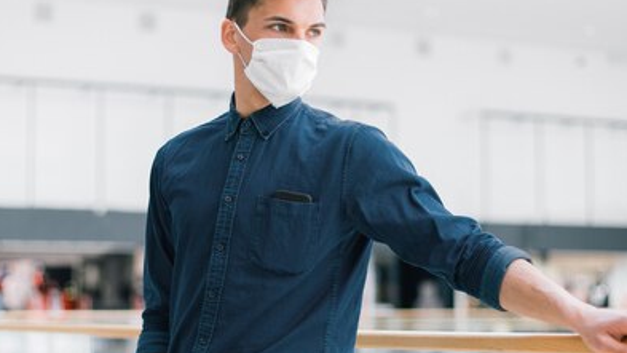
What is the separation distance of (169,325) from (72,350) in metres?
8.49

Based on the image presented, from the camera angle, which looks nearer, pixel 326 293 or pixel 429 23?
pixel 326 293

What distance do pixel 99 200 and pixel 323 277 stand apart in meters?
22.4

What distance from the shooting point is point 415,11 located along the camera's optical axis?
83.8 ft

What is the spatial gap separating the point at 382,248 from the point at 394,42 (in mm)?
4596

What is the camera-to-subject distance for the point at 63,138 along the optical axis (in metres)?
24.3

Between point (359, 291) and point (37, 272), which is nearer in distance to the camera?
point (359, 291)

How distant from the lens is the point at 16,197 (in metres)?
23.7

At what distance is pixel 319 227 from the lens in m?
2.22

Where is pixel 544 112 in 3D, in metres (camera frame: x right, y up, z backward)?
(5.47, 1.51, -28.68)

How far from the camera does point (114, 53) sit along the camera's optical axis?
2439 cm

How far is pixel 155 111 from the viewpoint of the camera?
82.1 ft

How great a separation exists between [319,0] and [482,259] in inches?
25.5

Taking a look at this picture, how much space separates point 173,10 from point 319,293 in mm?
23280

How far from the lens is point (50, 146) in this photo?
24.2 metres

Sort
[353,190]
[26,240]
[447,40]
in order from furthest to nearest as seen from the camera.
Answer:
1. [447,40]
2. [26,240]
3. [353,190]

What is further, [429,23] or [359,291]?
[429,23]

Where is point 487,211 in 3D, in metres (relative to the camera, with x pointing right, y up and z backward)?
(3.97, -0.80, -27.64)

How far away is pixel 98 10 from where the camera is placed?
2434cm

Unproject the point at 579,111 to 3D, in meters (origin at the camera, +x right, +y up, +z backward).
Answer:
(6.41, 1.57, -29.18)

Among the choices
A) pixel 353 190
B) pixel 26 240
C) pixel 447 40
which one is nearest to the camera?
pixel 353 190

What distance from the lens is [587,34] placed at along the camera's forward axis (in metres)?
27.9

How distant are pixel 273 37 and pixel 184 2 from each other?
22724 millimetres
